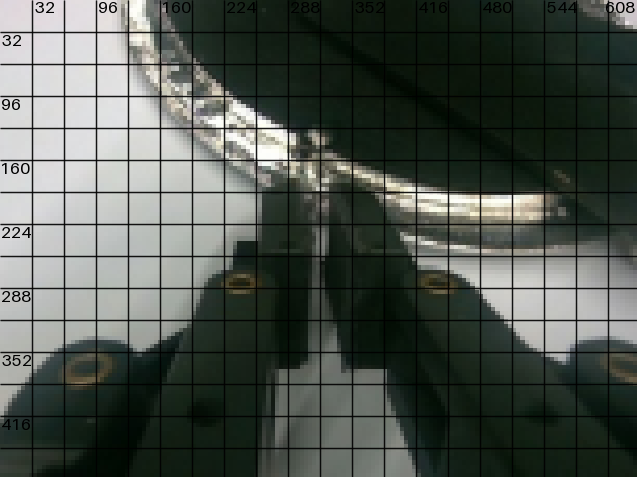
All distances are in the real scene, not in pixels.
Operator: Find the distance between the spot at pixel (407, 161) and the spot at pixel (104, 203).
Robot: 8.1 cm
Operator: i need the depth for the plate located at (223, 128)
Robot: 10.8 cm
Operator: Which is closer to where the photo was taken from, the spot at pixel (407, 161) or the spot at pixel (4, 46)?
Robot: the spot at pixel (407, 161)
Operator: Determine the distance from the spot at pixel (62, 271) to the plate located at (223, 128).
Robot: 5.5 cm
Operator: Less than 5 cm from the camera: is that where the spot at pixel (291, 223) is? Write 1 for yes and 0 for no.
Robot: 0
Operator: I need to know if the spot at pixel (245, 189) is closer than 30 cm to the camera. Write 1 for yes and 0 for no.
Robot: 1
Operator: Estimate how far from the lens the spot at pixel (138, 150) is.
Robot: 12.3 cm
